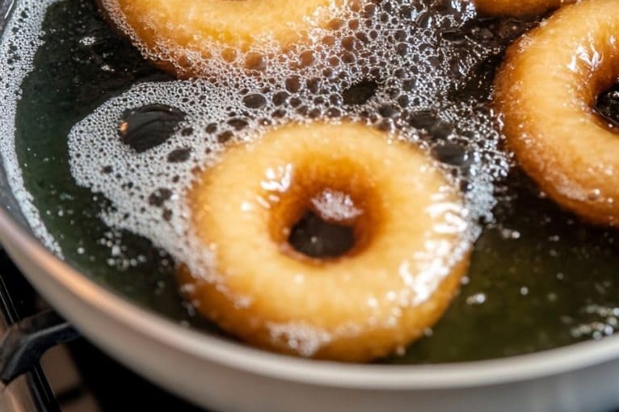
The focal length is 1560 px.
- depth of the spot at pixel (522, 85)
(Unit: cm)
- 51.1cm
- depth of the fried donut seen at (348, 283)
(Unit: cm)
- 44.9cm
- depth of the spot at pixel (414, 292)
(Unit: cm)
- 45.5cm
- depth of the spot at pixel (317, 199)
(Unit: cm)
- 49.3cm
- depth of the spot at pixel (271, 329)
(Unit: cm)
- 44.8cm
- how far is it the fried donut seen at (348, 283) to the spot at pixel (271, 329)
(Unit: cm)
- 2.6cm
